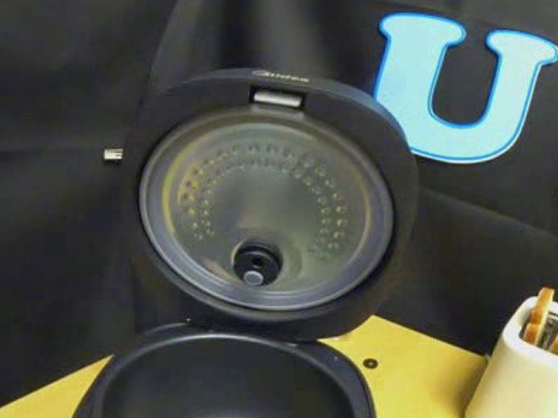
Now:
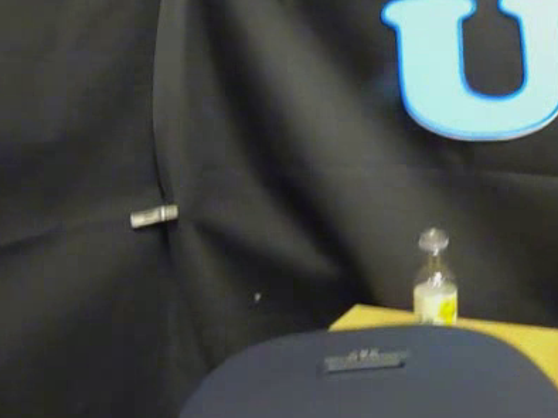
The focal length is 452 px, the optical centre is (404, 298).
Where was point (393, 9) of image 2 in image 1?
[391, 21]
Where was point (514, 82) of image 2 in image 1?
[474, 114]
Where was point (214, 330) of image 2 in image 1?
[146, 267]
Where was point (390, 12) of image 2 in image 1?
[388, 23]
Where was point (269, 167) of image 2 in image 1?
hidden
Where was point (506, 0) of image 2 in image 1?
[495, 37]
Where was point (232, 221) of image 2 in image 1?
hidden
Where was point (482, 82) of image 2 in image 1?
[445, 107]
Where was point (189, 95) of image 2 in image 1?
[190, 54]
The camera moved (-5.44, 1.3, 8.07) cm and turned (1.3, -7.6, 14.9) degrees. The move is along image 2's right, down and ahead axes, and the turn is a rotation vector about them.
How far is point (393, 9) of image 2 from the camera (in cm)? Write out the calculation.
Same point in image 1: (391, 21)
Lens distortion: too large to triangulate
Estimated depth ≈ 62.9 cm
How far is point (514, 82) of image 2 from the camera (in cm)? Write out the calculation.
Same point in image 1: (474, 114)
Lens distortion: too large to triangulate
Estimated depth ≈ 62.8 cm
